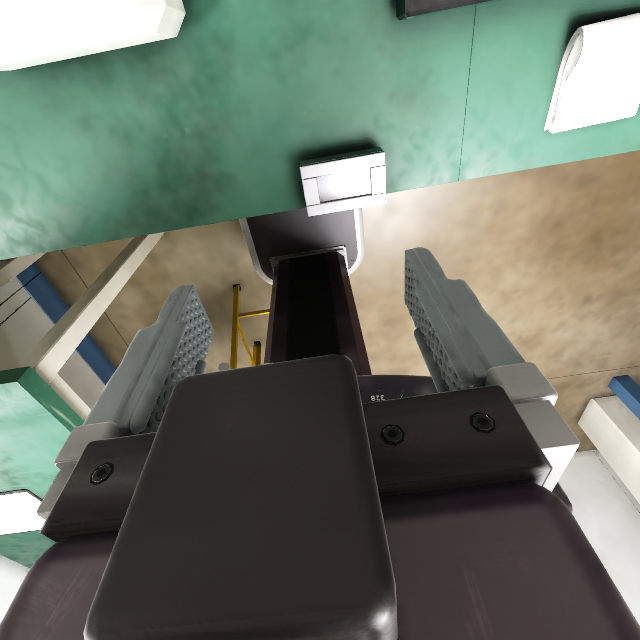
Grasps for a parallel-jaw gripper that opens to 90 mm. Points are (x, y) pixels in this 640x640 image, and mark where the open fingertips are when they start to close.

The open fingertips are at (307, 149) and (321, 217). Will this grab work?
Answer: Yes

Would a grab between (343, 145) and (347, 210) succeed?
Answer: Yes

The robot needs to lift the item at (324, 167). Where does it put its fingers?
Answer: [[338, 144], [346, 212]]

